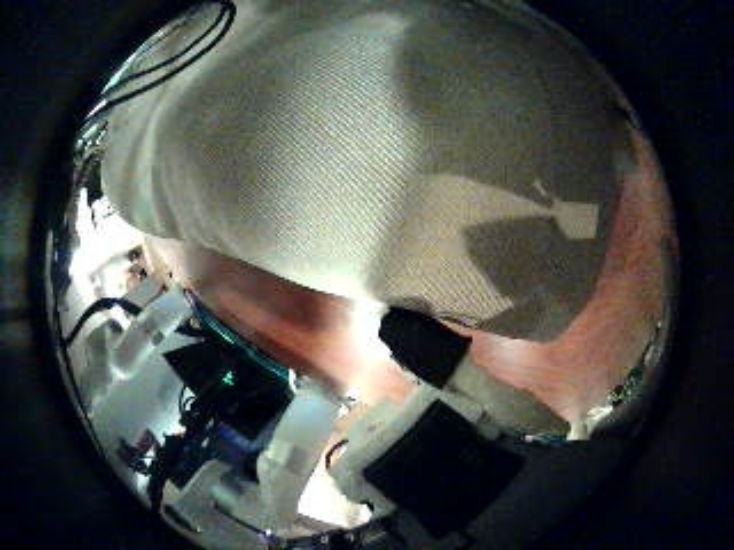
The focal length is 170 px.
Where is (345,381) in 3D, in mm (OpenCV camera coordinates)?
(-14, 99, 138)

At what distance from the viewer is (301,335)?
121 millimetres

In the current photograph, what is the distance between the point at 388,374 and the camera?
11.2cm

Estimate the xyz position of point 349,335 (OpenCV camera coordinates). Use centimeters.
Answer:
(-0.7, 4.0, 10.3)

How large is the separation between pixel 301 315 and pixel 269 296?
2.7 centimetres

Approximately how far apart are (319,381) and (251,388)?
1.211ft

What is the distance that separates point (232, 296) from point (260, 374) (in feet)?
1.265

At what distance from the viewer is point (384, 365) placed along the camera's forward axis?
0.355 ft

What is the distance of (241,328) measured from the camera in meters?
0.158

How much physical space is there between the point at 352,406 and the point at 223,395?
1.033 ft

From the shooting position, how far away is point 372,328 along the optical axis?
9.4 cm

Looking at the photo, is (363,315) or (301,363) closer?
(363,315)

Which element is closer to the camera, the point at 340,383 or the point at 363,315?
the point at 363,315

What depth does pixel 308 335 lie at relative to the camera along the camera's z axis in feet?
0.386

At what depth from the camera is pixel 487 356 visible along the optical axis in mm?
79

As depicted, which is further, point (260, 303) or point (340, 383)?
point (340, 383)

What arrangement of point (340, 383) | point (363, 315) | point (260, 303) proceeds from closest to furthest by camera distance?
1. point (363, 315)
2. point (260, 303)
3. point (340, 383)

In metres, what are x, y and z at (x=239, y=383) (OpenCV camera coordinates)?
(-0.316, 0.294, 0.336)

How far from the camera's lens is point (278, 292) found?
0.105 meters

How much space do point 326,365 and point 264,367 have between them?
338 mm

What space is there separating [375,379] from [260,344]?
0.407 feet

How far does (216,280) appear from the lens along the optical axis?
0.130 m

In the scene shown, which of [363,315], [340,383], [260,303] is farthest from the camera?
[340,383]
